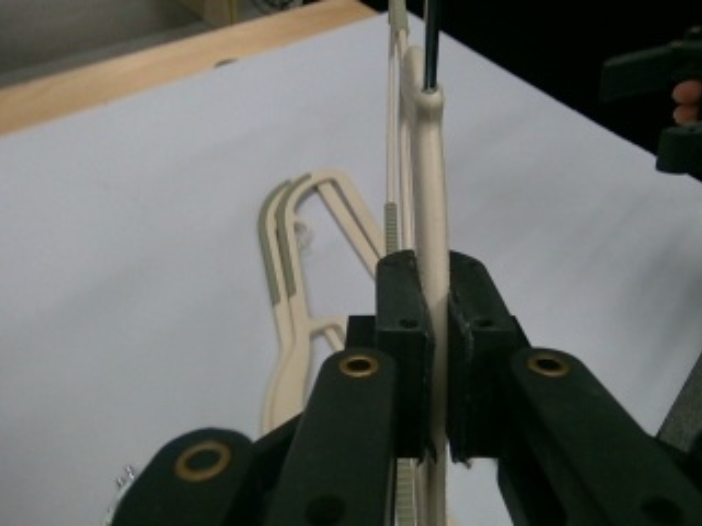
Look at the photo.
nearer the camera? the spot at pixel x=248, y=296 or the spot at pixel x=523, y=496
the spot at pixel x=523, y=496
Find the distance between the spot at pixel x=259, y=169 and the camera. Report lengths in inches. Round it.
16 inches
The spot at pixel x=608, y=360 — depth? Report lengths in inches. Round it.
13 inches
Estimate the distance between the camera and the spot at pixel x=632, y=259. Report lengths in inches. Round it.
15 inches
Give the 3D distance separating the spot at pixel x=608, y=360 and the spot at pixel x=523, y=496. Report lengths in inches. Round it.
12 inches
